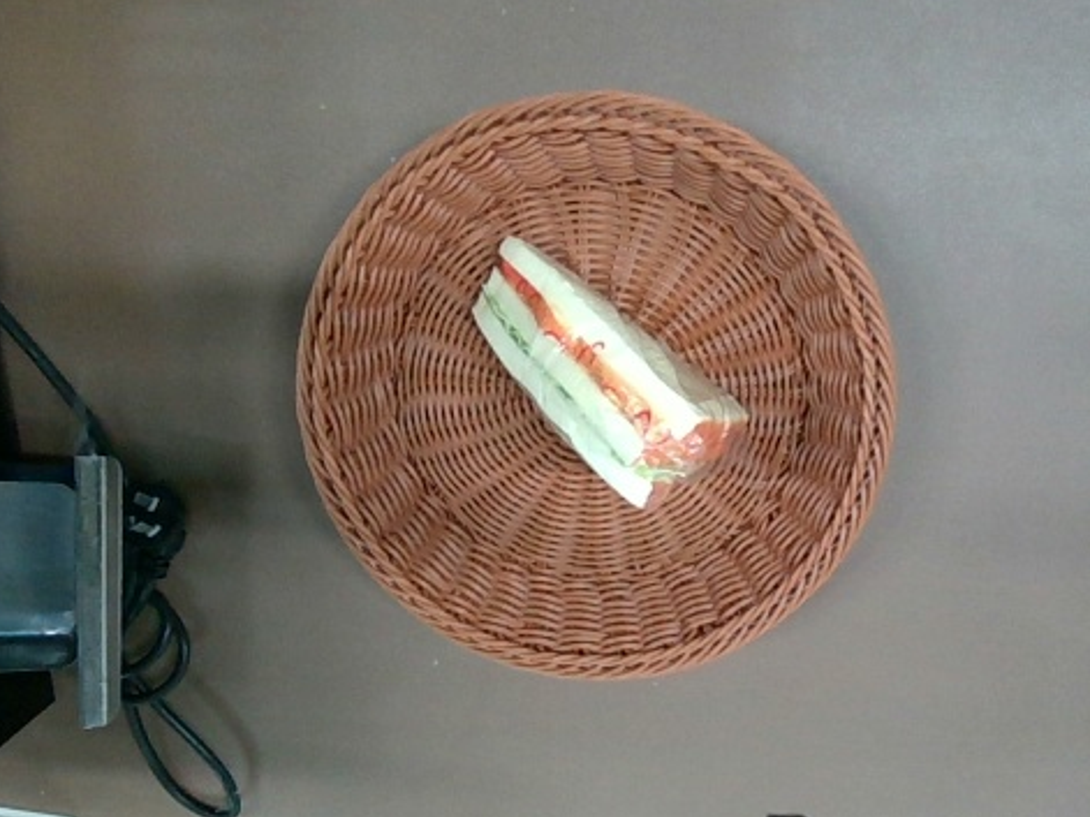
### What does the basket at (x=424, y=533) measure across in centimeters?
29.2 centimeters

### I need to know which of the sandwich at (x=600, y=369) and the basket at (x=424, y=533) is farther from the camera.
the basket

